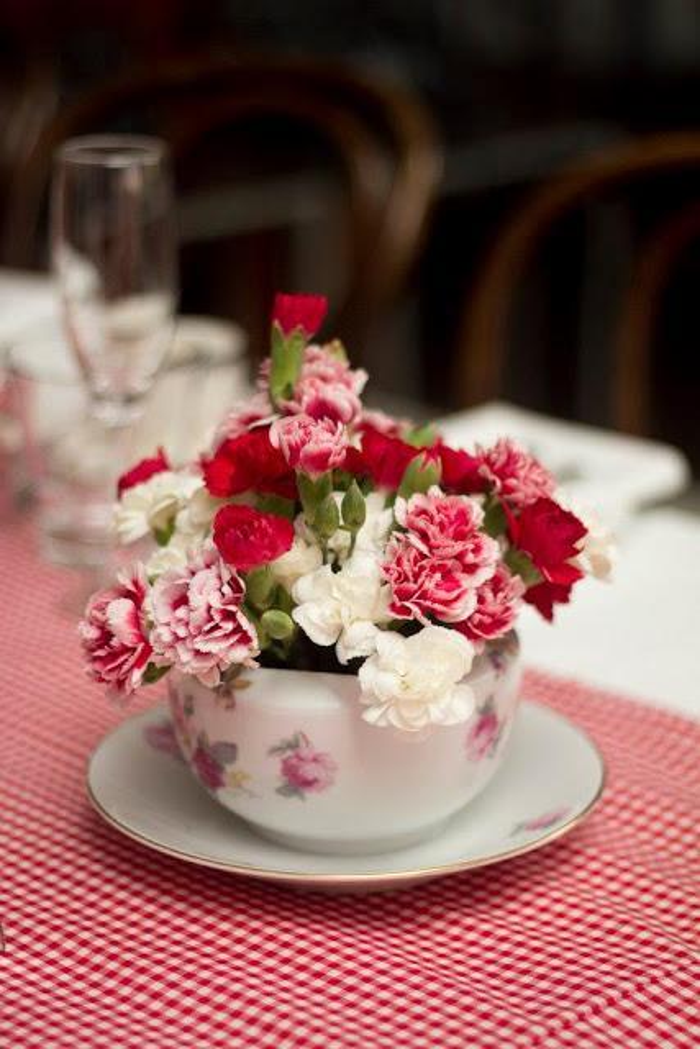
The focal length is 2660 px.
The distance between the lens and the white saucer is 90.0 cm.
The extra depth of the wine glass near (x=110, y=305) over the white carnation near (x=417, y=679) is 34.0 cm.
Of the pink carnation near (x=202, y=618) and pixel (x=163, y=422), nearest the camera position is the pink carnation near (x=202, y=618).
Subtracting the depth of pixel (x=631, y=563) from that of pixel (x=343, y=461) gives -35.0 cm.
